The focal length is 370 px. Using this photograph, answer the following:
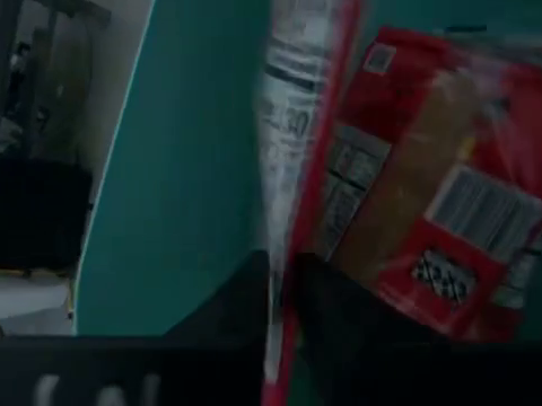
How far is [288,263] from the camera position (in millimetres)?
98

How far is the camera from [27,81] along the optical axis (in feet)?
7.376

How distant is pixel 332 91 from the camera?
3.97 inches

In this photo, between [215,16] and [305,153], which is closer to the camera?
[305,153]

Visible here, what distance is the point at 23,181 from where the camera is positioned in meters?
1.775

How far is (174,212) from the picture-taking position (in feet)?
0.652

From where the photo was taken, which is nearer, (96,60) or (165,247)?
(165,247)

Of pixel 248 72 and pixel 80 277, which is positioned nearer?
pixel 80 277

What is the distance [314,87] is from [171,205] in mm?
119

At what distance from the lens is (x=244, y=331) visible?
0.199ft

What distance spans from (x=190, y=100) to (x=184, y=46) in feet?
0.082

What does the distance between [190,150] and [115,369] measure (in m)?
0.166

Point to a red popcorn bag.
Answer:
(455, 203)

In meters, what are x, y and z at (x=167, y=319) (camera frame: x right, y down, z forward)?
(-0.060, 0.068, 0.208)

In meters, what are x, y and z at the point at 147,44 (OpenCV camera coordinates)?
(-0.052, -0.067, 0.151)

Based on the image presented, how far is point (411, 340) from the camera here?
0.059 metres

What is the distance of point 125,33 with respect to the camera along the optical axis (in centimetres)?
189.2
